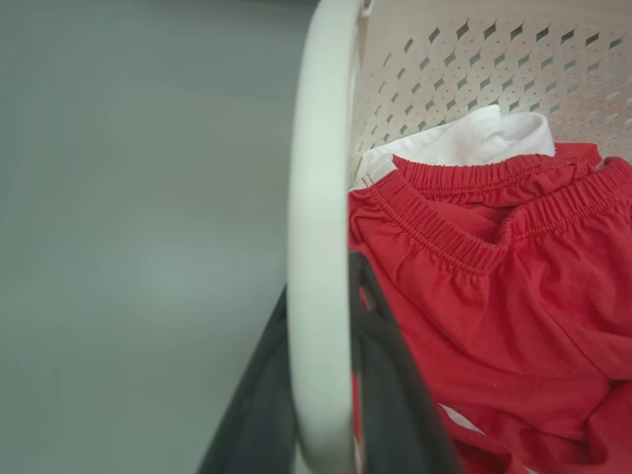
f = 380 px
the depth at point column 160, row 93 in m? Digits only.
0.257
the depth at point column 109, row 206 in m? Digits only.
0.236
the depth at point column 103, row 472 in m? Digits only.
0.199
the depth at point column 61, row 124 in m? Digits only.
0.248
